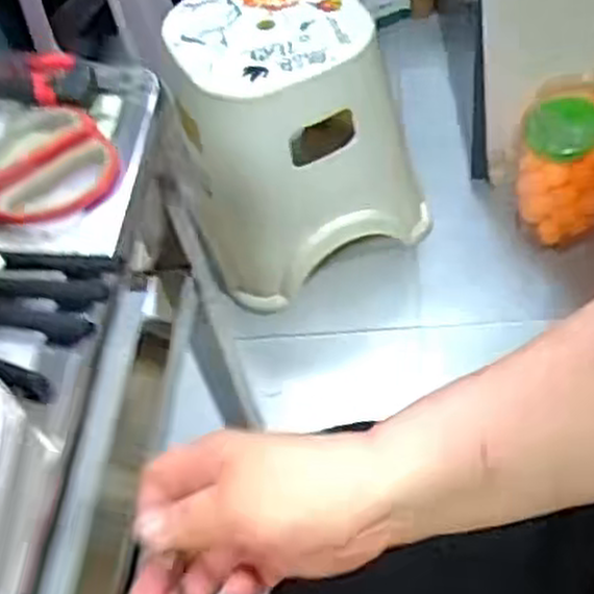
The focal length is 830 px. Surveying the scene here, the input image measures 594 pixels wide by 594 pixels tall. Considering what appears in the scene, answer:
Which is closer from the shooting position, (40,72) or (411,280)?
(40,72)

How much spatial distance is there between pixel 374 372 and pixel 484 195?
373 mm

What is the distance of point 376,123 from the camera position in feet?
3.735

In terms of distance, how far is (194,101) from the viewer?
3.564 ft

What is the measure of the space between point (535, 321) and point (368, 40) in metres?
0.464

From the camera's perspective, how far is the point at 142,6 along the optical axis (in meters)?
1.312

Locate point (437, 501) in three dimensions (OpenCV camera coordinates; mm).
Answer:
(59, 86, 347)

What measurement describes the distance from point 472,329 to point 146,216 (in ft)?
2.310

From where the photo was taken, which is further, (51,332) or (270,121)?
(270,121)

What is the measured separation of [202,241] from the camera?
1.229 m

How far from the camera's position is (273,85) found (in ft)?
3.467

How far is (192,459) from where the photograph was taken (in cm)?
37.5

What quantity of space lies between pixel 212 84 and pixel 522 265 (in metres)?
0.574

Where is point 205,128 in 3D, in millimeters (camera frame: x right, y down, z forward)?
(-122, -227, 1123)

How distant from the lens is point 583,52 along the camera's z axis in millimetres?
1151

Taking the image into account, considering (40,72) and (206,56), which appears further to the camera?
(206,56)

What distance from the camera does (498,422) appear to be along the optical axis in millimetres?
349

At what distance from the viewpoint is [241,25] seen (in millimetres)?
1131

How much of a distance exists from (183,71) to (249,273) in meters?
0.320

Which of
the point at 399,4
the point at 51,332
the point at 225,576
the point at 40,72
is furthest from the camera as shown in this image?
the point at 399,4

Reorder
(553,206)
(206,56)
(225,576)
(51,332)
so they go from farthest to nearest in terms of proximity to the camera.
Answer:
1. (553,206)
2. (206,56)
3. (51,332)
4. (225,576)

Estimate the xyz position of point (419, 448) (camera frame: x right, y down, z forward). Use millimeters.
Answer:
(52, 64, 349)

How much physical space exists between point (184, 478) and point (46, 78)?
28.8cm
